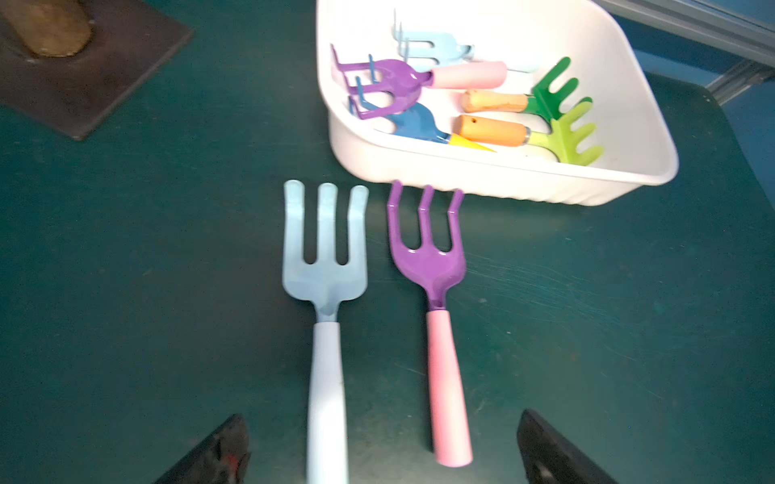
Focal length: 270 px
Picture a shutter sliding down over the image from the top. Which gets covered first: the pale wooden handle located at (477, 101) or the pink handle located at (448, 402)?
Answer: the pale wooden handle
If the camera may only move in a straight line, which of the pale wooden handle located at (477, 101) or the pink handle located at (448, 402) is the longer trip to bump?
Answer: the pale wooden handle
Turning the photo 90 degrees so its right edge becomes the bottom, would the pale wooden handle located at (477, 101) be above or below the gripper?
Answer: below
